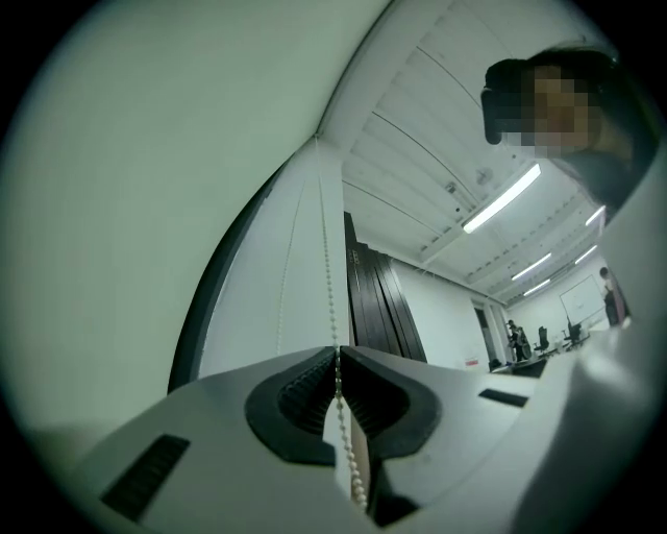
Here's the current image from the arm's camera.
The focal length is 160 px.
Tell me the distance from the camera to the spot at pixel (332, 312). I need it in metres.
0.31 metres
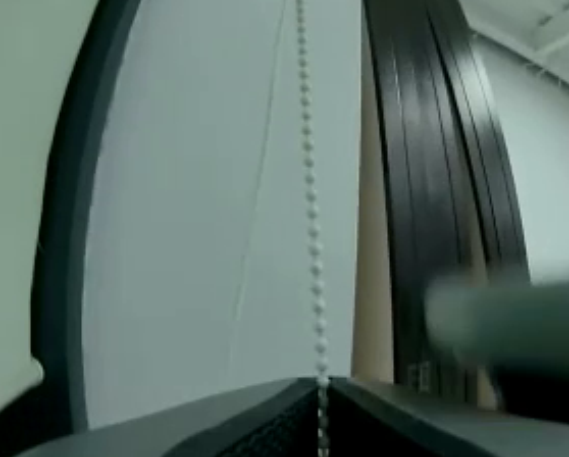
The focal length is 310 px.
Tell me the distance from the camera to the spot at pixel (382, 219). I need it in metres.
0.38 metres
